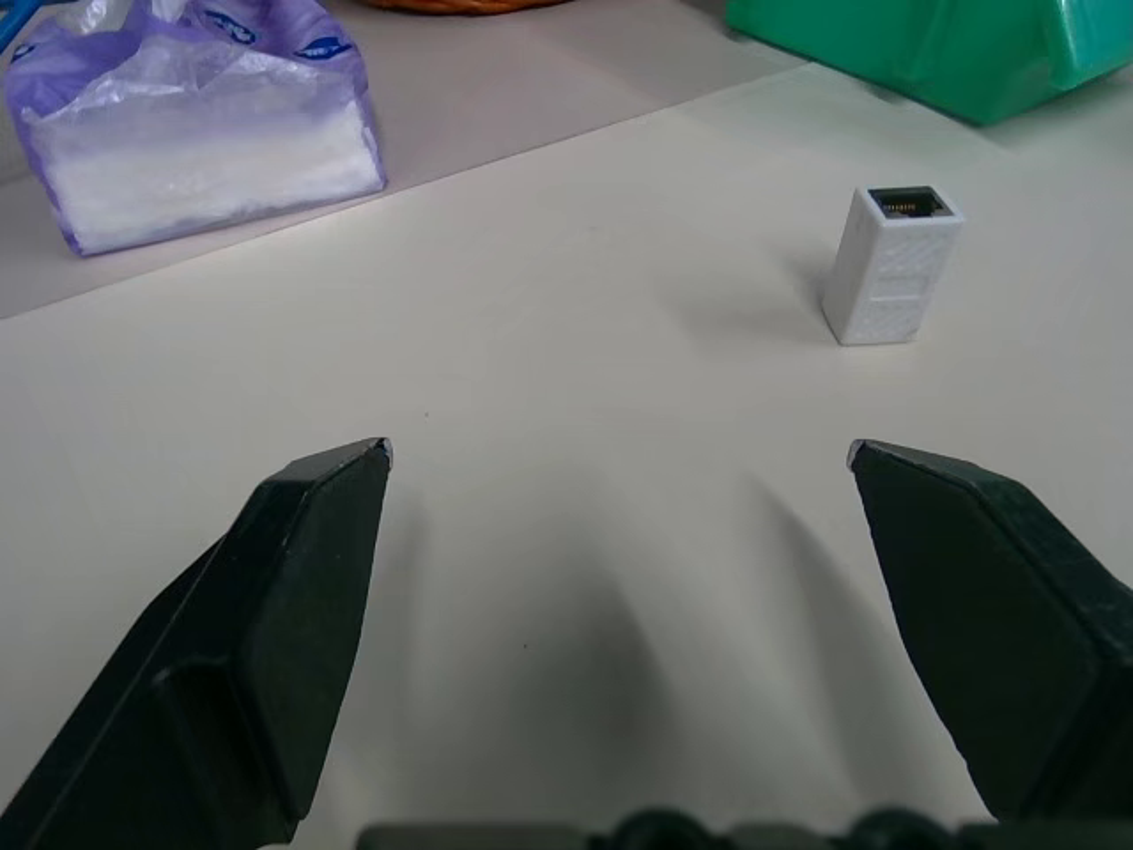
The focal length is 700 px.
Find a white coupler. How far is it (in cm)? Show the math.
Location: (893, 266)
Endpoints: (865, 343), (915, 186)
Size in the image = sqrt((915 - 865)**2 + (343 - 186)**2) = 165 px
Actual size ~ 3.7 cm
Depth = focal length * actual size / size in the image = 700 * 3.7 / 165 = 15.7 cm
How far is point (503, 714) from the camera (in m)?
0.111
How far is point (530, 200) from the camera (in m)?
0.221
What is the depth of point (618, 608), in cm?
12.3
